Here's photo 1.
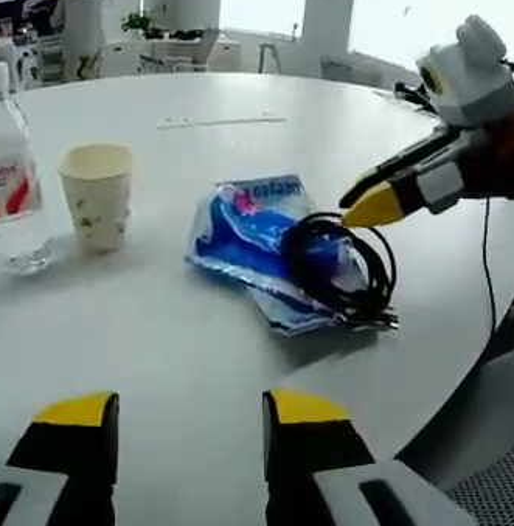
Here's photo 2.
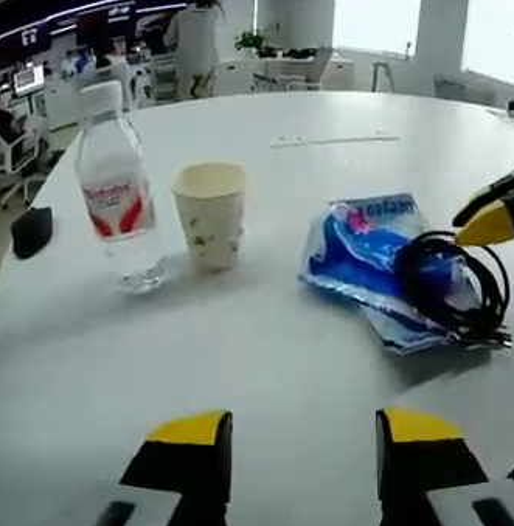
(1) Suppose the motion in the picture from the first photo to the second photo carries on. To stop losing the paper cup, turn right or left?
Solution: Right
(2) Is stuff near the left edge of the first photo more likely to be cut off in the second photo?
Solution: No
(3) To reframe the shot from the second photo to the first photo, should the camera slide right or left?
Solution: Right
